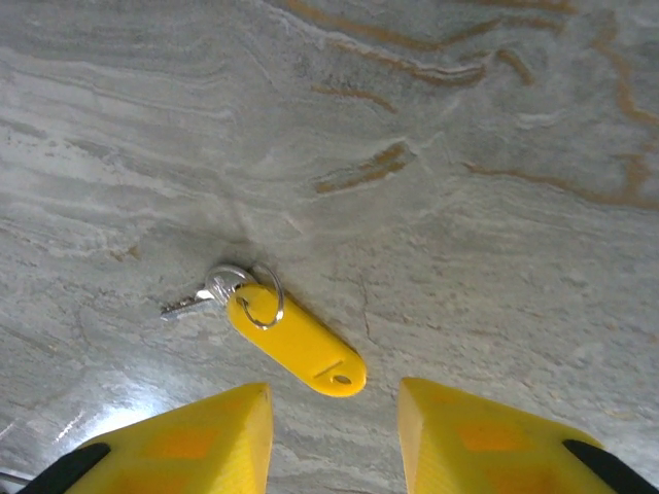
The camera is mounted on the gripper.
If you number the objects in this photo along a horizontal line so that the silver key at (194, 300) gets a larger number than the yellow plastic tag at (297, 341), do you start counting from the left or right?
right
Turn the picture upside down. Is the silver key at (194, 300) now to the left or right of the yellow plastic tag at (297, 341)?
right
